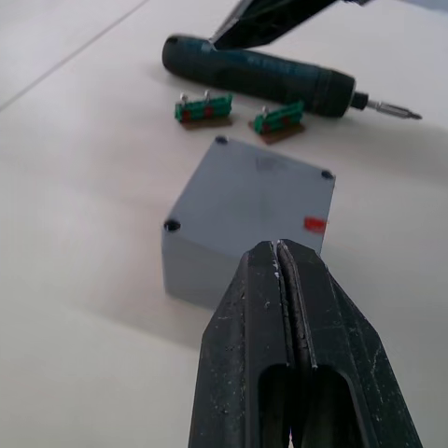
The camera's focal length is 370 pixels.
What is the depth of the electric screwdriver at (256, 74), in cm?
34.0
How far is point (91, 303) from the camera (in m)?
0.194
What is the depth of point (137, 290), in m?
0.203
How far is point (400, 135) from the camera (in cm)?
33.8
